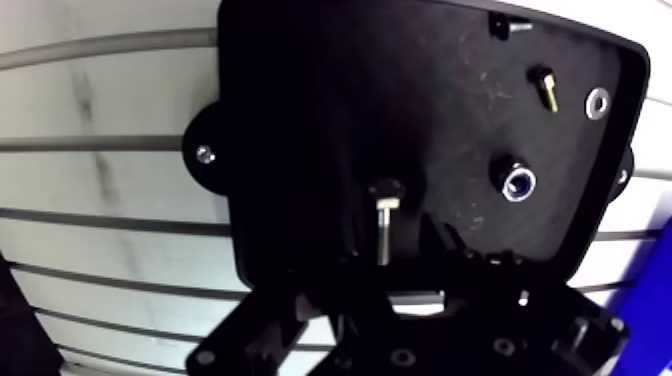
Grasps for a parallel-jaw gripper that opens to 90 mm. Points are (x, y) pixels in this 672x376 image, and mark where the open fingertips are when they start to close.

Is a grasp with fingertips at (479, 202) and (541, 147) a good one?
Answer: Yes

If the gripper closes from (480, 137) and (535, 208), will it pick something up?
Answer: Yes

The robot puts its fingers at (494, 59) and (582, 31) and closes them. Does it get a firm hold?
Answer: No

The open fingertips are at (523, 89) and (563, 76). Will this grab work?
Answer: Yes

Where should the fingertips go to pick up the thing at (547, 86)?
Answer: [[499, 103], [584, 67]]

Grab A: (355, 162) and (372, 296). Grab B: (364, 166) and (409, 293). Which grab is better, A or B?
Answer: B

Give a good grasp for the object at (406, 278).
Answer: [[366, 164], [406, 294]]

